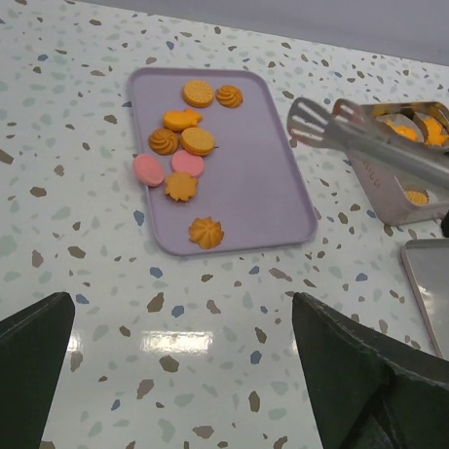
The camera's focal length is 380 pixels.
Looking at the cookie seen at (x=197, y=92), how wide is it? About 0.047 meters
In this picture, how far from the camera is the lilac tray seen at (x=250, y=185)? About 0.520 meters
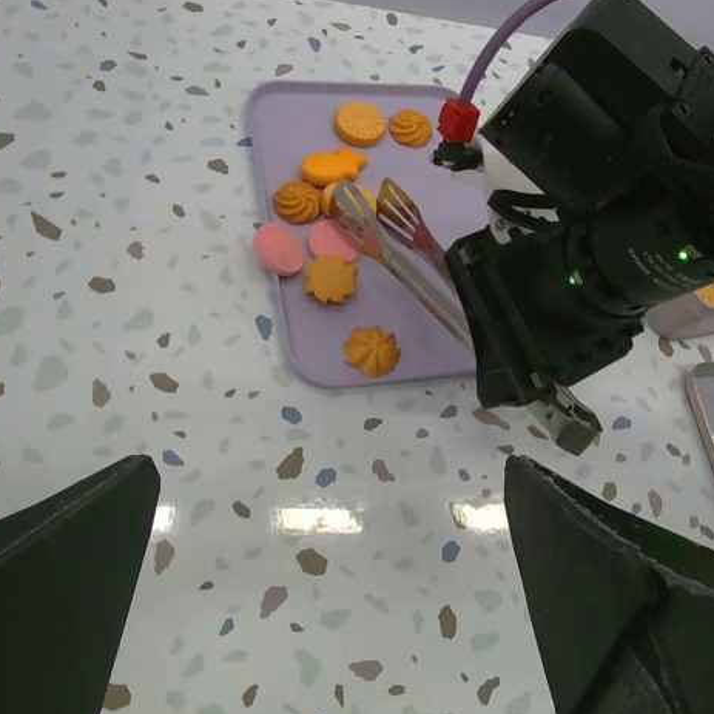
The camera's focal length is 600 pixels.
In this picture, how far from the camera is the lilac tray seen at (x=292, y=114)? About 0.553 meters
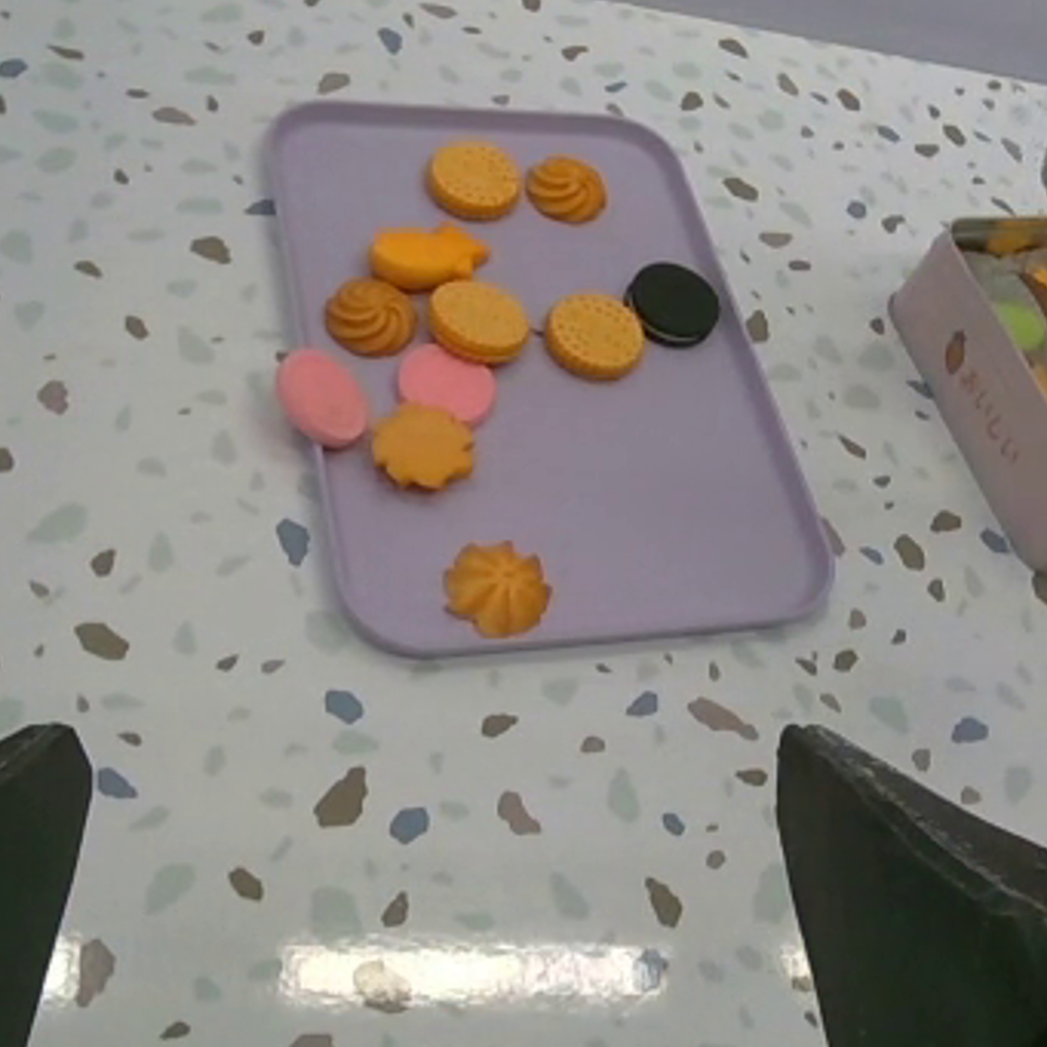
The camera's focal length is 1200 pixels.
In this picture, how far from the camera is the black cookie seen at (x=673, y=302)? About 0.583 meters
